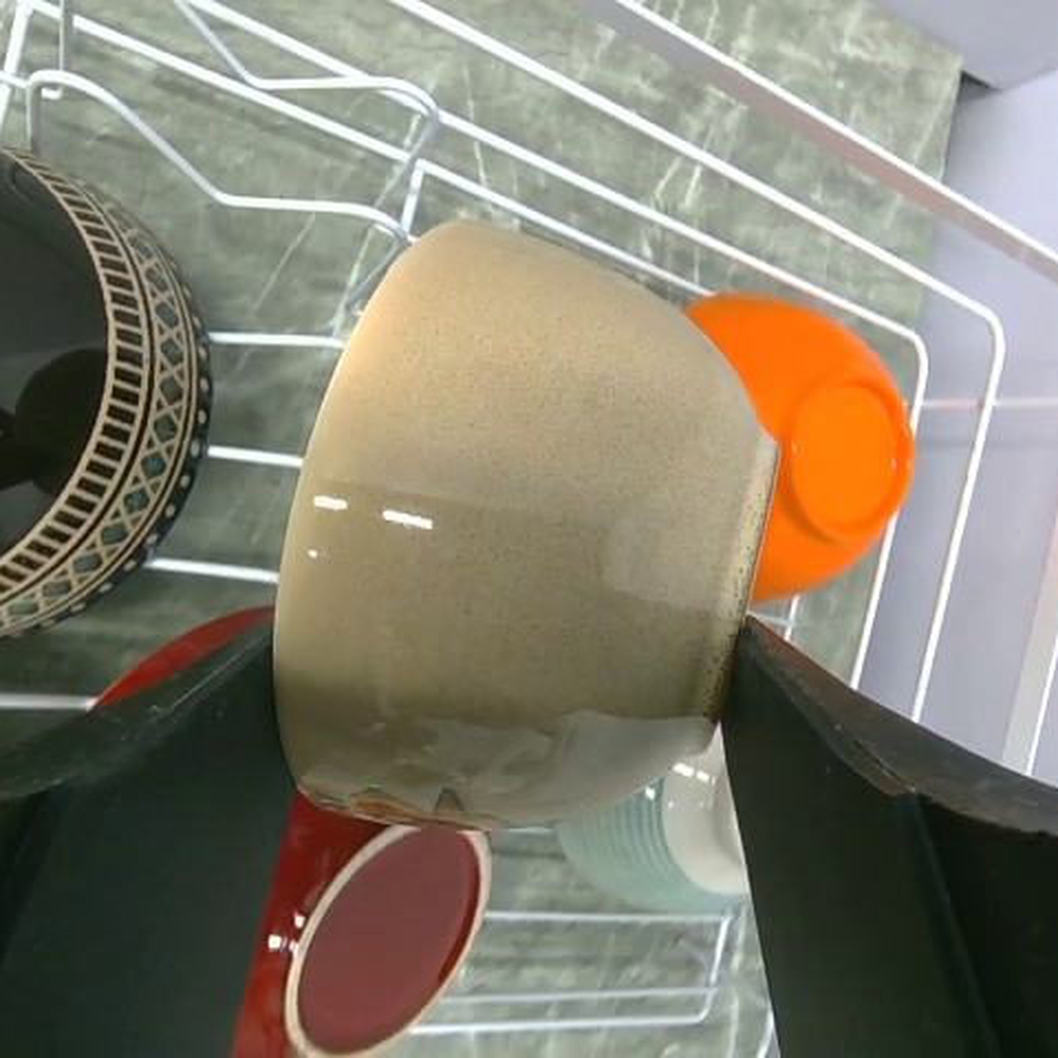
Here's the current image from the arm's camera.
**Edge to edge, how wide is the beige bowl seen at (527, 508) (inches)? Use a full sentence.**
From the image, the width of the beige bowl seen at (527, 508) is estimated at 2.7 in.

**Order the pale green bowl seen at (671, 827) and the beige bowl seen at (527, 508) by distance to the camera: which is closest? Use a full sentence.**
Between the pale green bowl seen at (671, 827) and the beige bowl seen at (527, 508), the one that comes first in depth is the beige bowl.

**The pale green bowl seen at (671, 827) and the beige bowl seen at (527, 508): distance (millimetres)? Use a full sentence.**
The estimated distance from the beige bowl seen at (527, 508) to the pale green bowl seen at (671, 827) is 187 mm.

